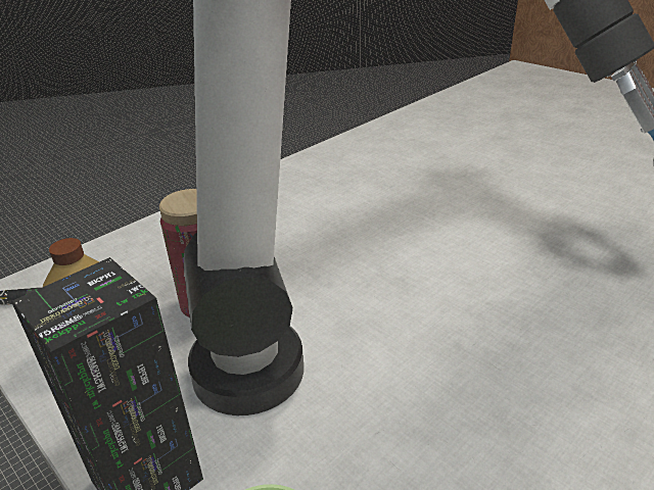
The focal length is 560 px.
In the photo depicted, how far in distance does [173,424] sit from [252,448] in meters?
0.107

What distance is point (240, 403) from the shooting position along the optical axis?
1.767 feet

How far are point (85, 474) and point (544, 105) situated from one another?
1106 millimetres

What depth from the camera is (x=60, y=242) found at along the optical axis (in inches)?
22.55

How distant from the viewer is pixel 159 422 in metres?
0.430

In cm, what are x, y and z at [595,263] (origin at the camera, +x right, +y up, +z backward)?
(35.1, -2.5, -73.9)

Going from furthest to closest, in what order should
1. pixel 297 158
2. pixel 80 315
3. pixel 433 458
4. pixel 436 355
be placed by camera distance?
1. pixel 297 158
2. pixel 436 355
3. pixel 433 458
4. pixel 80 315

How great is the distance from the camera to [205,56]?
0.396 meters

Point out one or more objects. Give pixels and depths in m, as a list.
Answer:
- box (112, 378): 0.382 m

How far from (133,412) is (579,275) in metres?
0.564

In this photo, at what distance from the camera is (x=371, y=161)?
3.325 ft

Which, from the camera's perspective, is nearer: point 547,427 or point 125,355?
point 125,355

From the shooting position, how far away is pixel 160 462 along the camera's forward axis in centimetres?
44.9

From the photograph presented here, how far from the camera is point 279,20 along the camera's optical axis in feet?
1.282

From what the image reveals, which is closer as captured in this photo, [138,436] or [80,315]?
[80,315]

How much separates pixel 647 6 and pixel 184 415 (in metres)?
1.296

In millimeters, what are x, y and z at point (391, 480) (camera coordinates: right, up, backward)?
(56, -204, -490)

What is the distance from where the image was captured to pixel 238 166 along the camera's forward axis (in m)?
0.432
